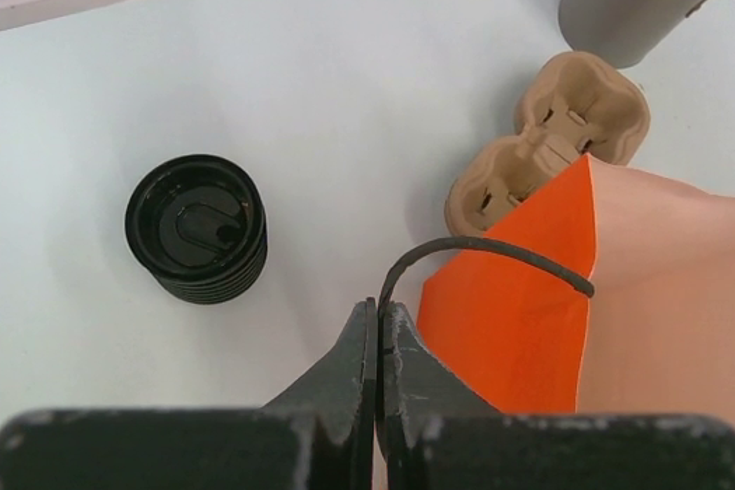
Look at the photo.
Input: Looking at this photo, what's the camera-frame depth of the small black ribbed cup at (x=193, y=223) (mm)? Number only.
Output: 379
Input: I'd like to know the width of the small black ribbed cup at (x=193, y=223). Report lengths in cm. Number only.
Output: 9.0
